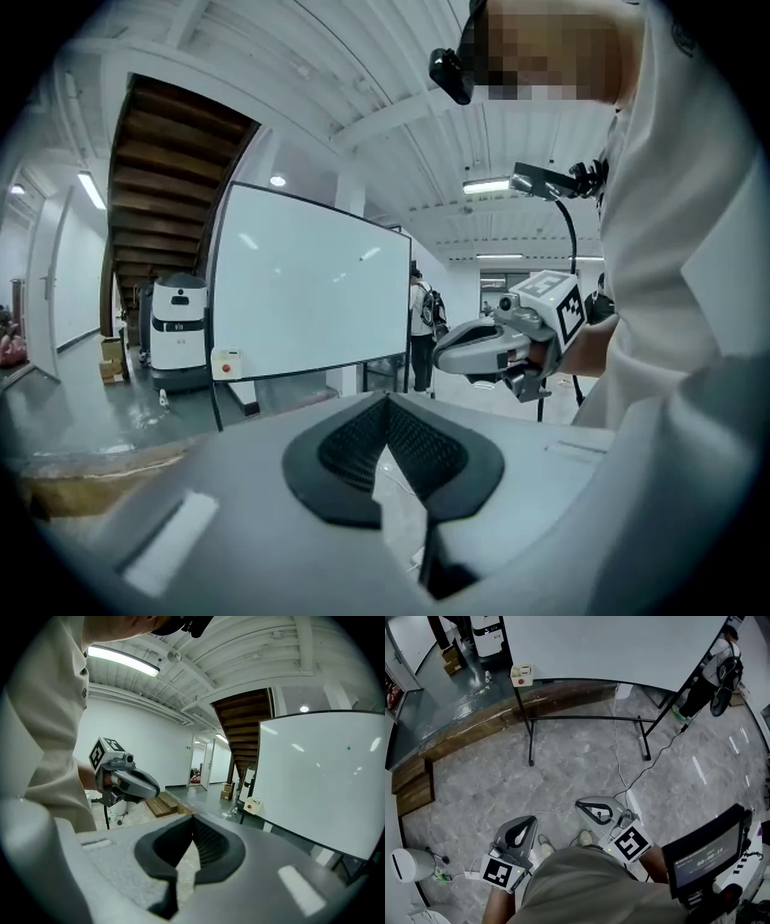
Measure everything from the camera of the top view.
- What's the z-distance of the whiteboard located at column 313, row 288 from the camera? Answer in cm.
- 89.1 centimetres
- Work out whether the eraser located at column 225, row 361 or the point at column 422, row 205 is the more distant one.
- the point at column 422, row 205
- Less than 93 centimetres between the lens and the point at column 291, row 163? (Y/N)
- N
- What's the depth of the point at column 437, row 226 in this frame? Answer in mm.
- 3646 millimetres
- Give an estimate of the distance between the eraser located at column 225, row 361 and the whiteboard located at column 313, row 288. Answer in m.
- 0.519 metres
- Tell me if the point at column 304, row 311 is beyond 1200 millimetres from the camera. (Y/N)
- N
